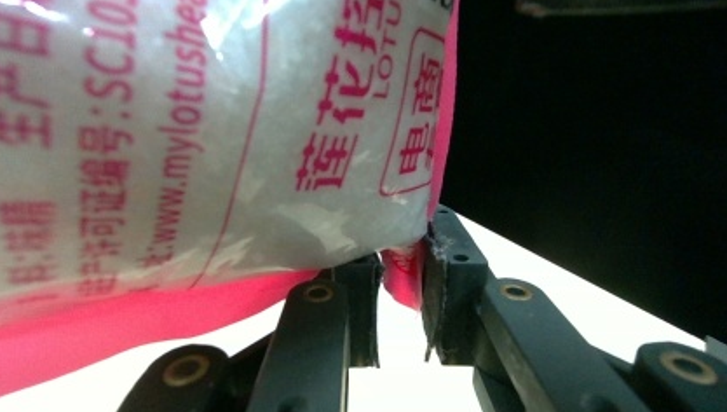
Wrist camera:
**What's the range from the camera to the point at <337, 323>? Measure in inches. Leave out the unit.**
2.6

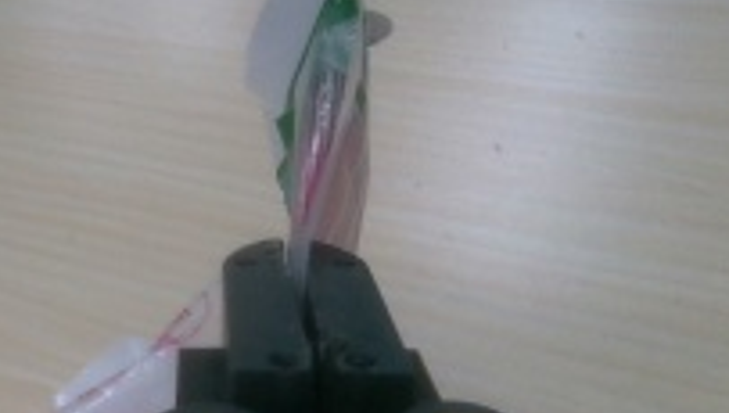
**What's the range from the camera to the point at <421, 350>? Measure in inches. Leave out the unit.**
9.5

